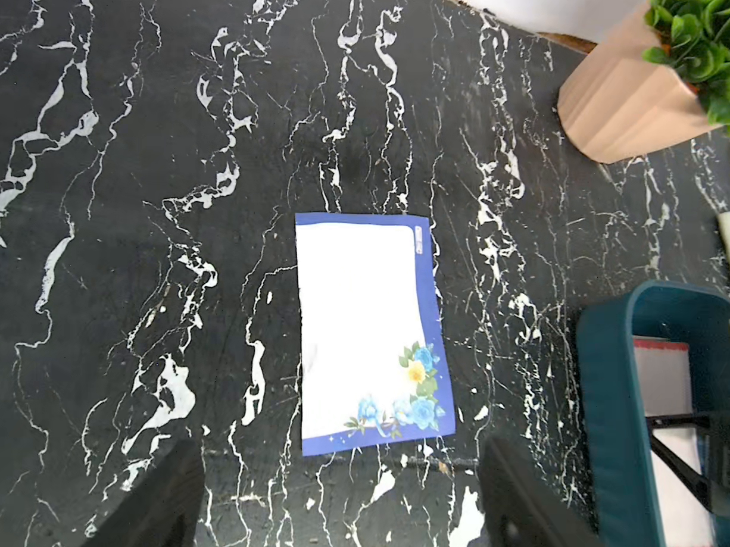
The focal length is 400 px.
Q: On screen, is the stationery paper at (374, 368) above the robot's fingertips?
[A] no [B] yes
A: [B] yes
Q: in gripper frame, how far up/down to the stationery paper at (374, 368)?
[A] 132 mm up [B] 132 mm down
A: [B] 132 mm down
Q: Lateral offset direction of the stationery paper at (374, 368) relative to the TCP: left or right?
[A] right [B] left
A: [A] right
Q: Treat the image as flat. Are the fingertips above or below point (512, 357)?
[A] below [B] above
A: [A] below
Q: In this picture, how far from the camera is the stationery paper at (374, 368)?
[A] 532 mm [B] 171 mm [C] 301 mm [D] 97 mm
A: [C] 301 mm
